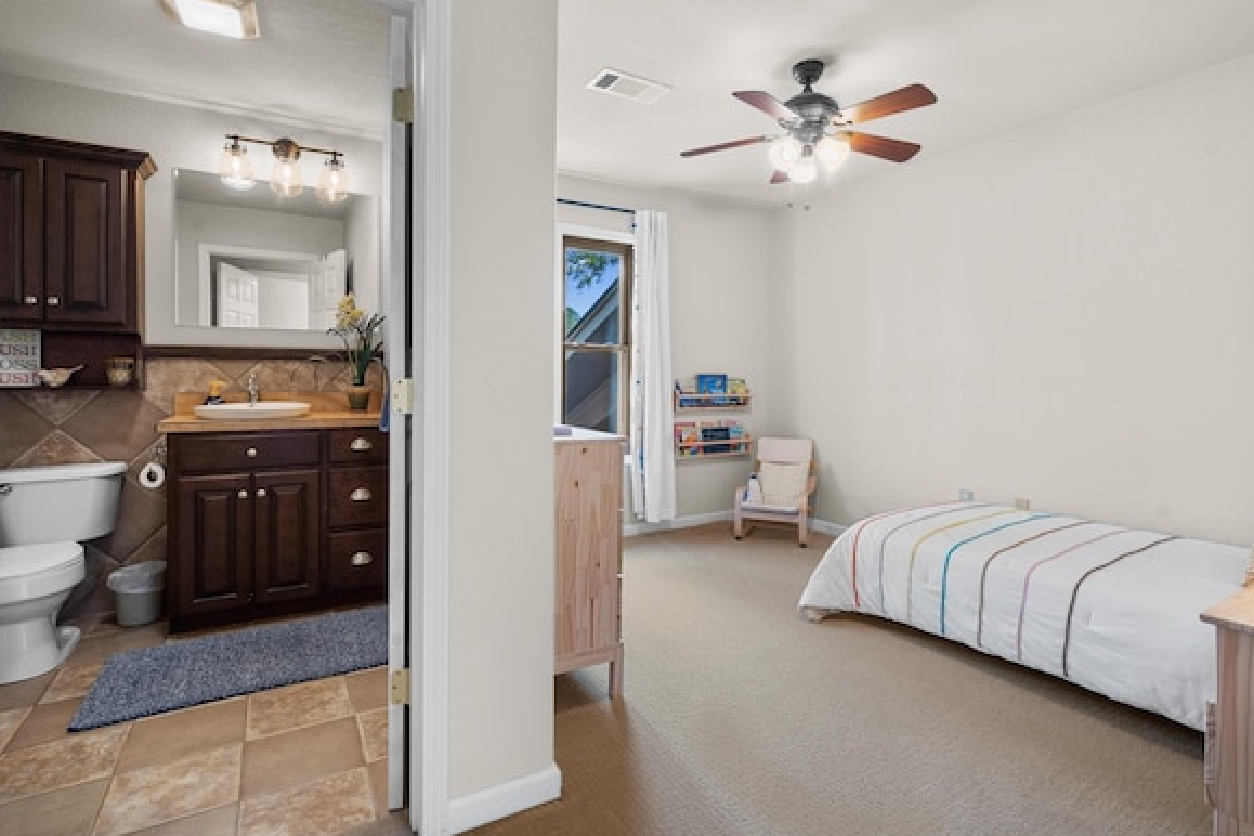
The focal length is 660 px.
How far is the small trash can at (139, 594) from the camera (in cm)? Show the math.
Endpoints: (136, 562), (136, 626)
Actual span ≈ 29.6 cm
Apparent span = 626 − 562 = 64 px
Distance from the camera = focal length × actual span / apparent span = 660 × 29.6 / 64 = 305.2 cm
